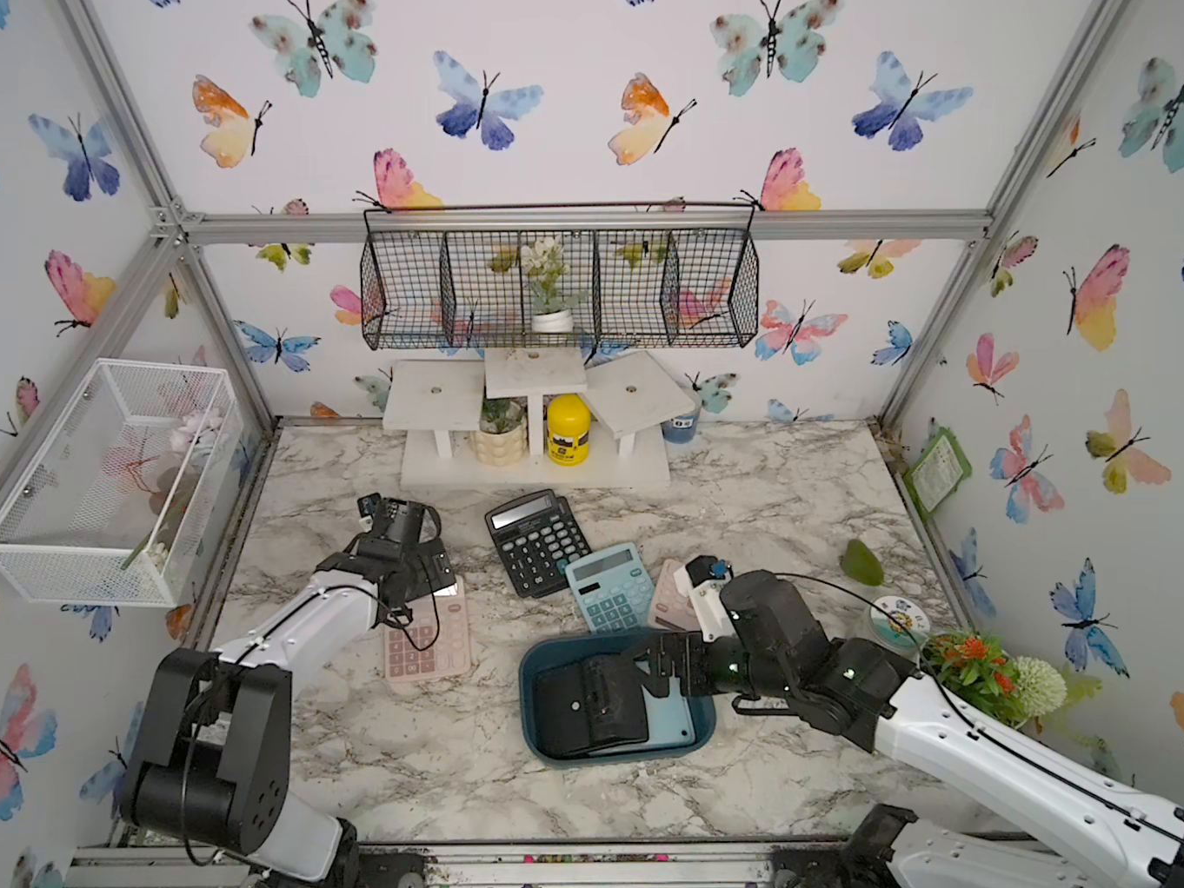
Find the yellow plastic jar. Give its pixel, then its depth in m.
(568, 418), 1.072 m
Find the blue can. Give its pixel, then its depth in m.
(681, 429), 1.169 m
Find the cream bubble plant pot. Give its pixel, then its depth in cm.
(501, 438), 109.3 cm
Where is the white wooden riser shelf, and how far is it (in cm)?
(437, 407), 104.2 cm
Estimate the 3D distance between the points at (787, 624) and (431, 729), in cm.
51.1
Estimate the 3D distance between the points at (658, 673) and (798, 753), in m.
0.315
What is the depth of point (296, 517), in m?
1.099
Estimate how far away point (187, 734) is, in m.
0.492
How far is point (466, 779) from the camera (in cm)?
83.3
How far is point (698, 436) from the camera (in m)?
1.218
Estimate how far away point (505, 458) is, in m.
1.130
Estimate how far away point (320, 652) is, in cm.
55.3
